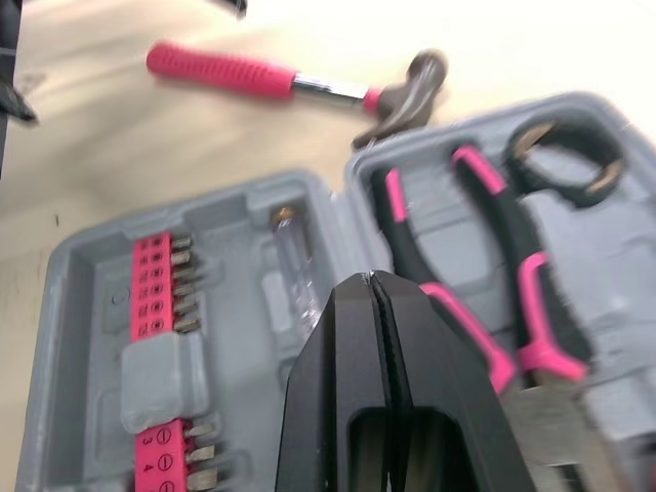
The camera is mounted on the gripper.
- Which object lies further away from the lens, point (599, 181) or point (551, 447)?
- Point (599, 181).
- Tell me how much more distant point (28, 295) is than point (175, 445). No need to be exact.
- Around 6 cm.
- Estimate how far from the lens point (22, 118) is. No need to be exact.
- Around 13 cm.
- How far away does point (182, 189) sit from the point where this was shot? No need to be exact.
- Around 21 cm.
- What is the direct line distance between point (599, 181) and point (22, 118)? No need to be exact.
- Around 22 cm.
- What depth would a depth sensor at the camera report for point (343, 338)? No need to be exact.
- Around 7 cm.
